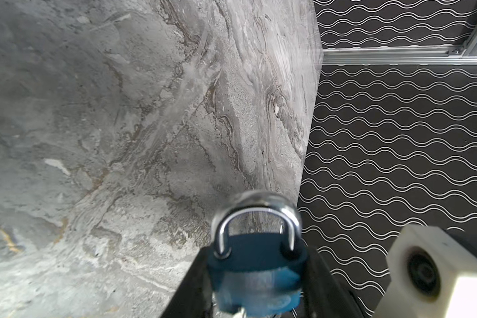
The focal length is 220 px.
Pushing a blind up over this picture from the bottom, which disappears first: the blue padlock or the silver shackle? Answer: The blue padlock
Working up from the photo's lower edge, would the blue padlock be met sooner than the silver shackle? Answer: Yes
